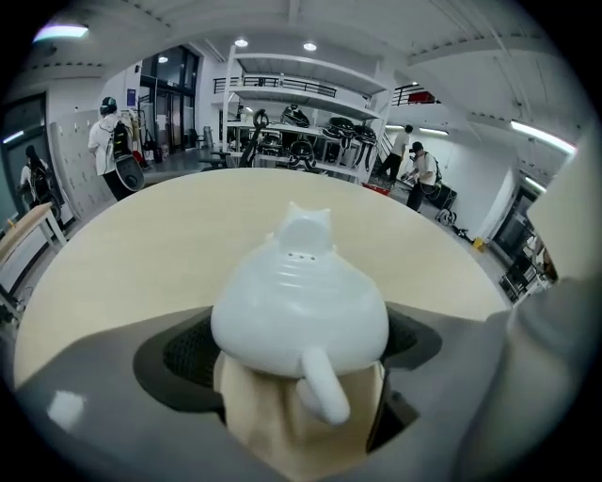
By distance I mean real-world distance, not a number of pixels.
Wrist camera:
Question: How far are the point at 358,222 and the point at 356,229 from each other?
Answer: Approx. 3 cm.

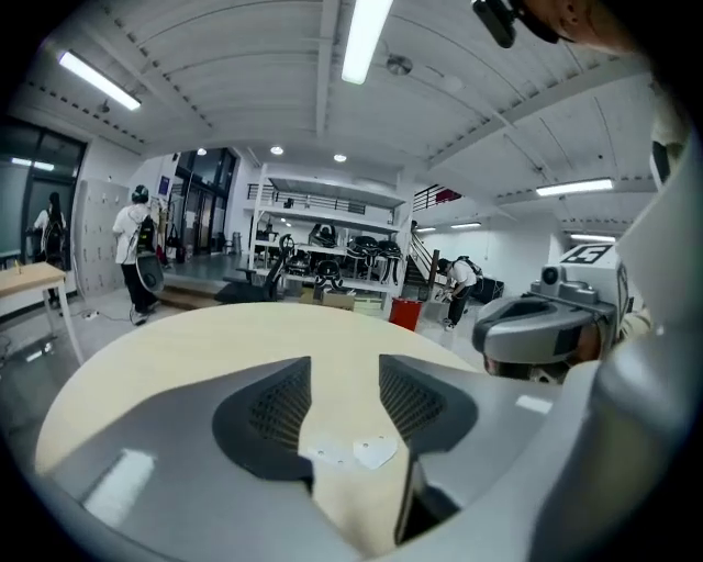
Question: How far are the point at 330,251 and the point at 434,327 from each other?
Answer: Approx. 235 cm.

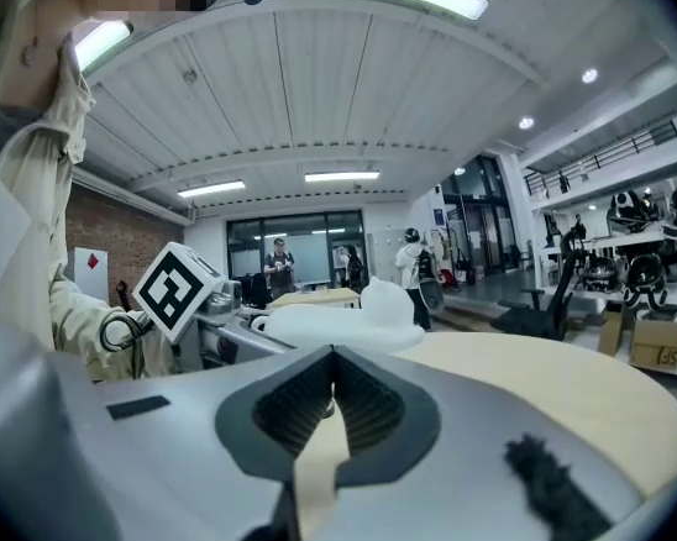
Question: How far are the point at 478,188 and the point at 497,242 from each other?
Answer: Approx. 184 cm.

